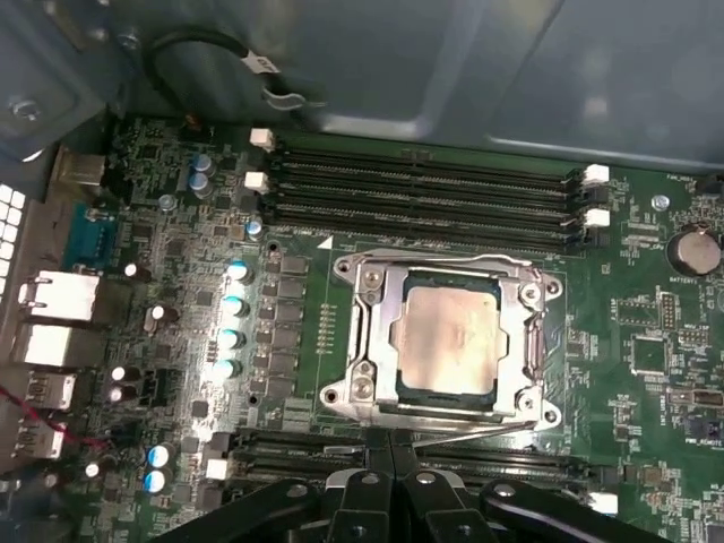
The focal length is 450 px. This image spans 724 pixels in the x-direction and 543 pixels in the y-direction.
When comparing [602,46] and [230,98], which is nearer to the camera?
[602,46]

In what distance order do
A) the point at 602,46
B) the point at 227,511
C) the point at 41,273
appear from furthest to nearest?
the point at 41,273, the point at 602,46, the point at 227,511

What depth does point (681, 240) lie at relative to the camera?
202 mm

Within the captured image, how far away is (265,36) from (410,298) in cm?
11.3

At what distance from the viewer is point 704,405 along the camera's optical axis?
17.9 cm

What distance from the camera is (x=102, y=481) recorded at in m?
0.178

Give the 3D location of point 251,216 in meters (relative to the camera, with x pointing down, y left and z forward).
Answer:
(-0.026, 0.047, 0.196)

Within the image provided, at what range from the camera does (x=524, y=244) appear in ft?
0.661

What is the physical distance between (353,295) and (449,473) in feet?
0.292

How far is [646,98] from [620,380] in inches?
4.58

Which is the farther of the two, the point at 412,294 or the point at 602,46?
the point at 412,294

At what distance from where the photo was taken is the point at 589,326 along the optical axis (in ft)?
0.653

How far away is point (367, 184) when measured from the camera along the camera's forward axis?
203 millimetres

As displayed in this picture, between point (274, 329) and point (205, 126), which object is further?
point (205, 126)

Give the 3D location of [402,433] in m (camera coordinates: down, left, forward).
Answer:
(0.052, -0.014, 0.149)

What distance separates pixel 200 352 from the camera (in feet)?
0.622

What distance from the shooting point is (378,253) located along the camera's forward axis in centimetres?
19.9

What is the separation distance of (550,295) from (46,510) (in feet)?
0.734

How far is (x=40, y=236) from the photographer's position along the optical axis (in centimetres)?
16.8

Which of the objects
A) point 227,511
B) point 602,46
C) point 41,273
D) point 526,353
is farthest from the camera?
point 526,353

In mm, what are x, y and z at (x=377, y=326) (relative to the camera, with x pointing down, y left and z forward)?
(21, -8, 189)

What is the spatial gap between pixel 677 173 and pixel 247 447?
0.233 m

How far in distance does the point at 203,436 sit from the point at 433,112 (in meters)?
0.166
